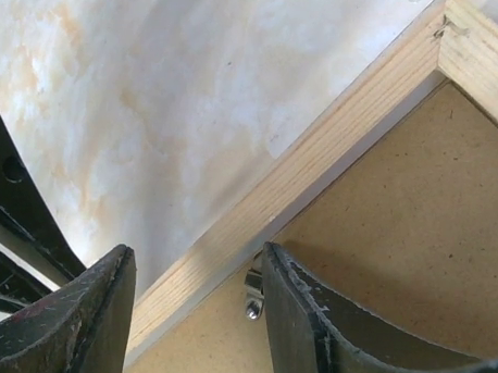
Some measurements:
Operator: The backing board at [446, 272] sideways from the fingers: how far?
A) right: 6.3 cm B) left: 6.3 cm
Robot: A
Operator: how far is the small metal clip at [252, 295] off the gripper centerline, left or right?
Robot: right: 1.8 cm
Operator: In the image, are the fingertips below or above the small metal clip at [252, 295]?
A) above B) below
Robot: A
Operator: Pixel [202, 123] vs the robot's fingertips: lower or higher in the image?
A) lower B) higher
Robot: B
